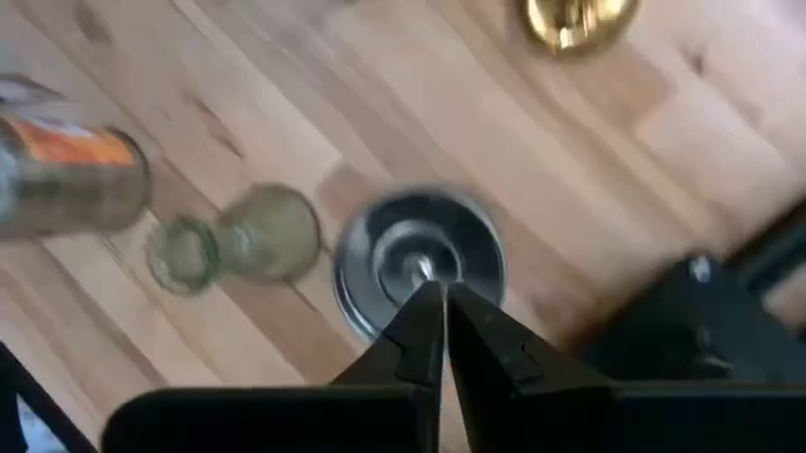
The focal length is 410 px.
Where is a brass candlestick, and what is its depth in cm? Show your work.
Pixel: (574, 25)
Endpoints: (529, 27), (625, 27)
Span in the image = 625 - 529 = 96 px
Actual span ≈ 5.2 cm
Depth = focal length * actual span / span in the image = 410 * 5.2 / 96 = 22.2 cm
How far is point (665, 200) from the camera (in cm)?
23.4
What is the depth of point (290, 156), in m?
0.272
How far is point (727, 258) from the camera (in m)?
0.230
